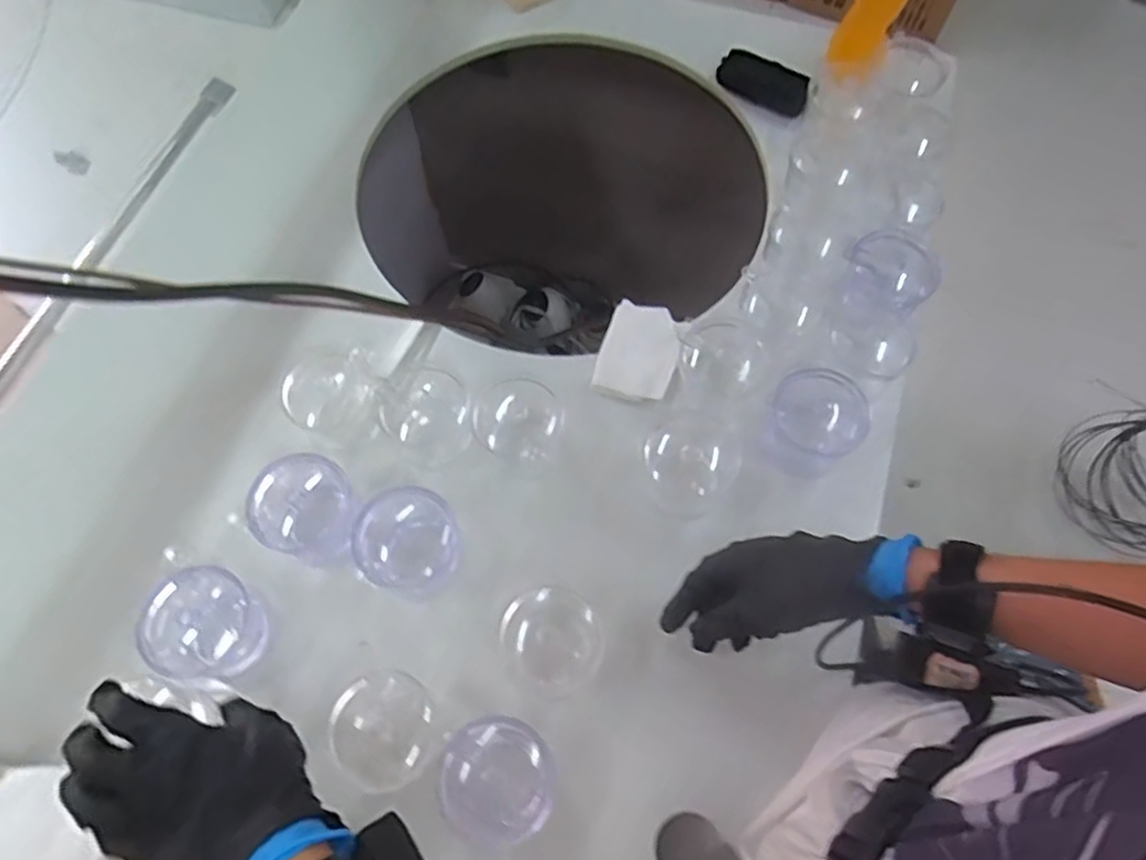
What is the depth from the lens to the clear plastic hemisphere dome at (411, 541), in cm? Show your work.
Opposite edges: (404, 486), (405, 594)
True size parallel to the image plane ~ 9.1 cm
Size in the image = sqrt((405 - 404)**2 + (594 - 486)**2) = 108 px
Focal length ~ 720 px
Depth = focal length * true size / size in the image = 720 * 9.1 / 108 = 60.7 cm
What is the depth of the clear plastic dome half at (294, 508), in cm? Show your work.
Opposite edges: (244, 508), (355, 508)
True size parallel to the image plane ~ 9.4 cm
Size in the image = 355 - 244 = 111 px
Depth = focal length * true size / size in the image = 720 * 9.4 / 111 = 61.0 cm
